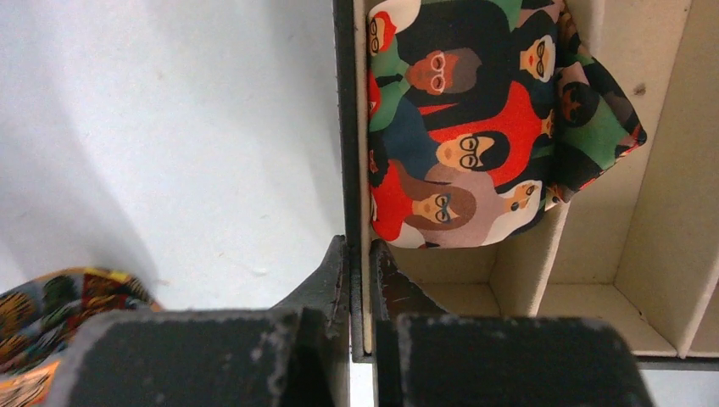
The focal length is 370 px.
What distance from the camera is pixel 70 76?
155mm

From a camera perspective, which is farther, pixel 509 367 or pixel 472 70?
pixel 472 70

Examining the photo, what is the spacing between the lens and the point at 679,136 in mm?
135

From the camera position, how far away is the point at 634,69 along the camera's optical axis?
0.449ft

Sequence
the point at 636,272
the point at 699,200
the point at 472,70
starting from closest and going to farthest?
the point at 472,70 < the point at 699,200 < the point at 636,272

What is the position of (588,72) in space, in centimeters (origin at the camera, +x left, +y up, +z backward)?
(-6.4, 3.7, -10.2)

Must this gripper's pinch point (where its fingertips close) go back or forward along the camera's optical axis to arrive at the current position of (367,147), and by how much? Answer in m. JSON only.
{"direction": "back", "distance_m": 0.039}

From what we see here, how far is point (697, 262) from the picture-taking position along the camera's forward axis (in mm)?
131

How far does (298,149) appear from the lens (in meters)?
0.162

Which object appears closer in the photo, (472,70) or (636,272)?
(472,70)

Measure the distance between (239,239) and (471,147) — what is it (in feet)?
0.414

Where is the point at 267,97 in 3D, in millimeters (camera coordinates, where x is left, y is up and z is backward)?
(40, 45, -154)

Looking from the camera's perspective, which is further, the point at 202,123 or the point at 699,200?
the point at 202,123

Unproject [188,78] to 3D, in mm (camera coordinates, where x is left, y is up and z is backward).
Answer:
(73, 53, -153)

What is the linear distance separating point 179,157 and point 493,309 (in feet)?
0.522

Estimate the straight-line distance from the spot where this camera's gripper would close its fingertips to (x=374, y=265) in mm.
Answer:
33

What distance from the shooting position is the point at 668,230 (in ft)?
0.467

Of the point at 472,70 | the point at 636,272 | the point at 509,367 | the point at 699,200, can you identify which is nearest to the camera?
the point at 509,367

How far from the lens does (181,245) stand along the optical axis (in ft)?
0.604

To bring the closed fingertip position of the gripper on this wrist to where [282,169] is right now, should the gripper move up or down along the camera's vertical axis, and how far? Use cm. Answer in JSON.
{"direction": "up", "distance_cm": 3.4}

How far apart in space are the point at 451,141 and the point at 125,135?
147 mm

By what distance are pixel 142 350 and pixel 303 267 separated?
155 mm

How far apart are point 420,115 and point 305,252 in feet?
0.345

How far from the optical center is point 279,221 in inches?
6.92

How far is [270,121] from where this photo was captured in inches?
6.20

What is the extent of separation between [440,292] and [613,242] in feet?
0.267

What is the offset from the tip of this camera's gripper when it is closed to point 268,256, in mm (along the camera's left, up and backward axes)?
(47, -9, -34)
